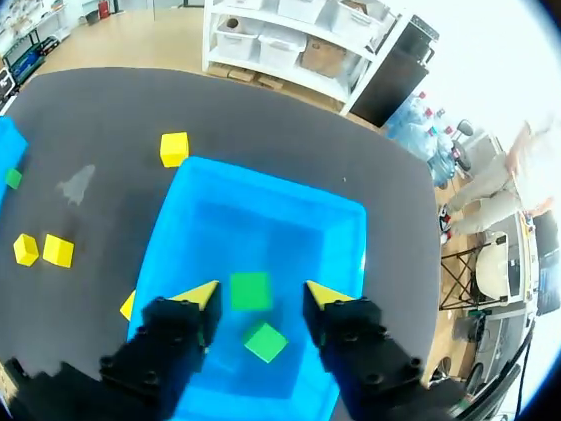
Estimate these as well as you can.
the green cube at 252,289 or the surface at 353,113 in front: The green cube at 252,289.
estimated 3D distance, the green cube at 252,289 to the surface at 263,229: 7.1 cm.
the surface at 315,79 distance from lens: 126.0 cm.
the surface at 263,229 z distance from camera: 22.4 cm.
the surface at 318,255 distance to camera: 22.9 cm.
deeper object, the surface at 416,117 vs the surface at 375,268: The surface at 416,117.
